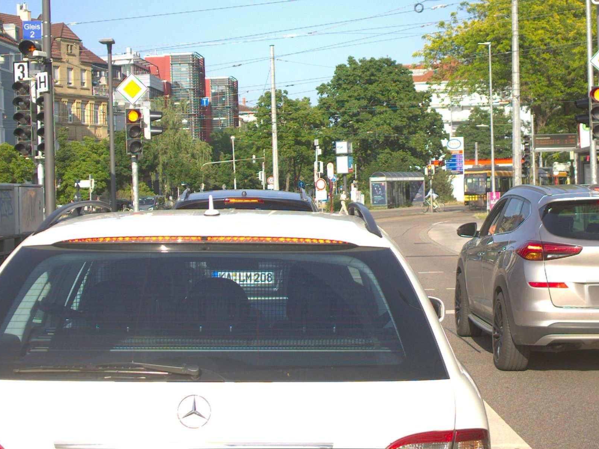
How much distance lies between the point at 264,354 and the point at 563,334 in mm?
7317

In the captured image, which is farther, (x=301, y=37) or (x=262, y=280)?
(x=301, y=37)

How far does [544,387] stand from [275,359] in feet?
24.0

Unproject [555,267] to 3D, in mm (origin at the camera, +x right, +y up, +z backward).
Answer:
(2095, -352, -10508)

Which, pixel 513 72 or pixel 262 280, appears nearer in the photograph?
pixel 262 280

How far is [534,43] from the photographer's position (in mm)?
72650

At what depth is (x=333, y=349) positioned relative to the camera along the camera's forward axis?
12.0ft

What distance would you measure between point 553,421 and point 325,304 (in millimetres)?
5745

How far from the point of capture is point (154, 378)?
328cm

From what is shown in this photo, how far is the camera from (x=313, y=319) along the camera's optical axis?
12.0 ft

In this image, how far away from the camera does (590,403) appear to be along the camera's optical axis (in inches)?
382

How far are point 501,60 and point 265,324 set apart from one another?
6898 centimetres

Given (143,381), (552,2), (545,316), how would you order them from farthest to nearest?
1. (552,2)
2. (545,316)
3. (143,381)

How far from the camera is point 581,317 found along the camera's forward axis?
10443 millimetres

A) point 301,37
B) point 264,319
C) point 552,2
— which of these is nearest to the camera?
point 264,319

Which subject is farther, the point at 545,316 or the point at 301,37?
the point at 301,37

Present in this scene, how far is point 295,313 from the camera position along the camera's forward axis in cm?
355

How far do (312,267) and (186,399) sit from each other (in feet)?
1.95

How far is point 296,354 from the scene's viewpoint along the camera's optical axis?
3.47 metres

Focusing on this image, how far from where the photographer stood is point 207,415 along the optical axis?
3.31 metres

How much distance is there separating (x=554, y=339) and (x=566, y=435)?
208 centimetres

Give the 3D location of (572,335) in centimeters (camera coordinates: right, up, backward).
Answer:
(221, -89, -1042)

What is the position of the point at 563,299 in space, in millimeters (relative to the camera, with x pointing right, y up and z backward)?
(2158, -610, -10488)
